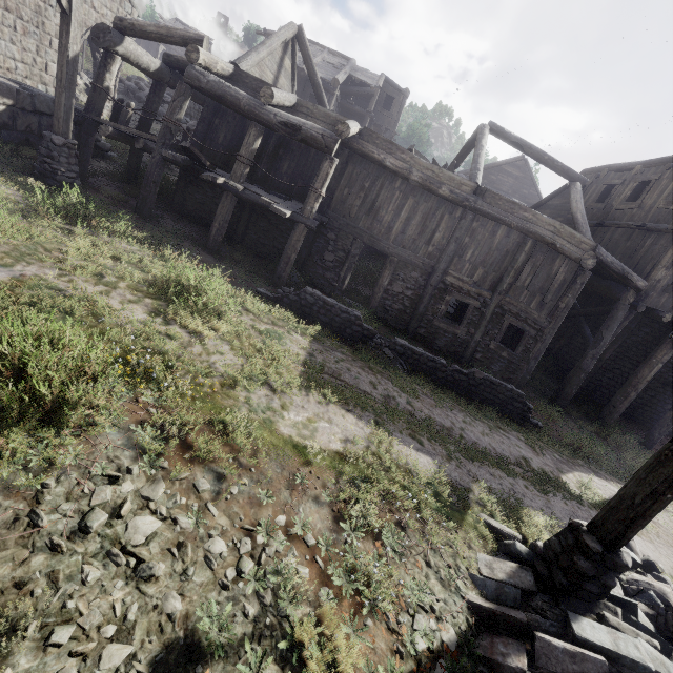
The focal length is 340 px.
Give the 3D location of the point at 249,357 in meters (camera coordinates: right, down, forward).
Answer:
(-1.65, 0.39, 6.41)

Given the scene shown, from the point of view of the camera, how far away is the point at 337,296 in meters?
13.0

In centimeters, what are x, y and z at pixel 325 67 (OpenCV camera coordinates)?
(-76, -1840, 2305)

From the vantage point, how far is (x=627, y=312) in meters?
12.8

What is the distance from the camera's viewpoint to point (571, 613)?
13.4ft

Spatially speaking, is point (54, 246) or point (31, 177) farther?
point (31, 177)

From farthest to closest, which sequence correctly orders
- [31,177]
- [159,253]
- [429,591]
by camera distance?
[31,177] → [159,253] → [429,591]

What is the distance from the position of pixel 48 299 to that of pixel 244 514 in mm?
4207

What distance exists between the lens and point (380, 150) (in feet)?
37.2

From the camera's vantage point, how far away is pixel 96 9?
15.0 metres

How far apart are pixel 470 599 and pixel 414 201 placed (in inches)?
439

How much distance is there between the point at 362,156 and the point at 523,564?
11.6 metres

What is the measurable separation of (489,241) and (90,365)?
39.8ft

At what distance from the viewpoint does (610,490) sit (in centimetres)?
877

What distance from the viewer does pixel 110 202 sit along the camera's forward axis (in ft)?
33.2

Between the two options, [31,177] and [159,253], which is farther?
[31,177]

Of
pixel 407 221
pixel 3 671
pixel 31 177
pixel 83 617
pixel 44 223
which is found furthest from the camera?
pixel 407 221

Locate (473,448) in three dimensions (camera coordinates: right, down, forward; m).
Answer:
(3.02, 2.46, 7.39)

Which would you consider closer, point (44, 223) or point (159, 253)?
point (44, 223)

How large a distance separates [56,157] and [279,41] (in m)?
9.57

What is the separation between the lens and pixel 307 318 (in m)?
9.73

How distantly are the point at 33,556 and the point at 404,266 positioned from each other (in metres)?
11.8

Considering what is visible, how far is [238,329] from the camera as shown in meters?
7.00
